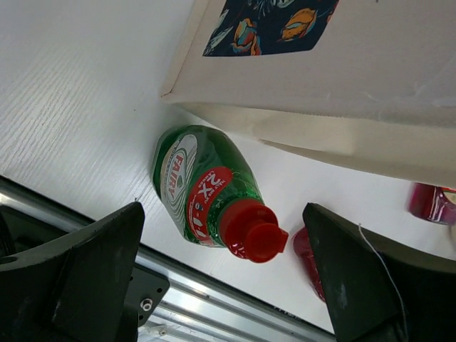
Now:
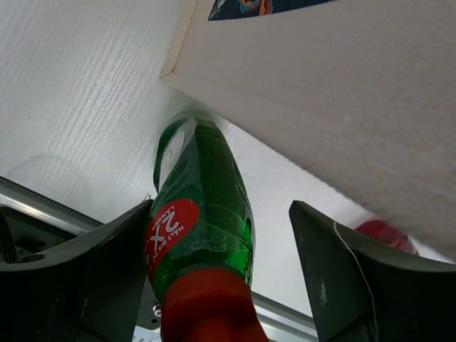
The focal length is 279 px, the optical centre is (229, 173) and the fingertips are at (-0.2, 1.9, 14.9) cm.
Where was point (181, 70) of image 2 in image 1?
[179, 91]
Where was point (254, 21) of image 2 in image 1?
[247, 59]
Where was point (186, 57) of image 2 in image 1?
[184, 82]
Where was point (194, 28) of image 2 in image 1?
[191, 60]
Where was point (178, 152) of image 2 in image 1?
[194, 146]
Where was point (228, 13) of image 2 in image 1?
[221, 52]
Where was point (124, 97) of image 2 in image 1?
[125, 111]
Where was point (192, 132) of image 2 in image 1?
[205, 131]
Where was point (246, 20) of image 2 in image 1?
[239, 58]
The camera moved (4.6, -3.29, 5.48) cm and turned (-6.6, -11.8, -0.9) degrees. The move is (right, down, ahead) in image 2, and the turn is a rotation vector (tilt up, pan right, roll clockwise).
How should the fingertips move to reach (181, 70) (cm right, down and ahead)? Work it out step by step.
In image 1: (179, 91)
Lens distortion: small
With the camera's turn undone = (179, 91) rotated by (6.6, 11.8, 0.9) degrees = (238, 56)
Shift in x = 238 - 181 = 57 px
Pixels from centre = 238 - 229 = 9 px
Depth = (focal length * move right - pixels from centre * move ahead) / shift = (279 * 4.6 - 9 * 5.48) / 57 = (1283.4 - 49.32) / 57 = 1234.08 / 57 = 21.7 cm
Right of the camera = (x - centre x) * depth / focal length = (181 - 229) * 21.7 / 279 = -3.7 cm
Down from the camera = (y - centre y) * depth / focal length = (70 - 173) * 21.7 / 279 = -8.0 cm
Offset = (right, down, depth) - fingertips = (-3.7, -8.0, 21.7) - (-0.2, 1.9, 14.9) = (-3.5, -9.9, 6.8) cm
Between the fingers? no
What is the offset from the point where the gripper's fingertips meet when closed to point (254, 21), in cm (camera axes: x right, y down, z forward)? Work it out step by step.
In image 1: (247, 59)
Lens distortion: small
With the camera's turn undone = (247, 59) rotated by (6.6, 11.8, 0.9) degrees = (311, 15)
Shift in x = 311 - 254 = 57 px
Pixels from centre = 311 - 229 = 82 px
Depth = (focal length * move right - pixels from centre * move ahead) / shift = (279 * 4.6 - 82 * 5.48) / 57 = (1283.4 - 449.36) / 57 = 834.04 / 57 = 14.6 cm
Right of the camera = (x - centre x) * depth / focal length = (254 - 229) * 14.6 / 279 = 1.3 cm
Down from the camera = (y - centre y) * depth / focal length = (21 - 173) * 14.6 / 279 = -8.0 cm
Offset = (right, down, depth) - fingertips = (1.3, -8.0, 14.6) - (-0.2, 1.9, 14.9) = (1.5, -9.9, -0.3) cm
Between the fingers? no
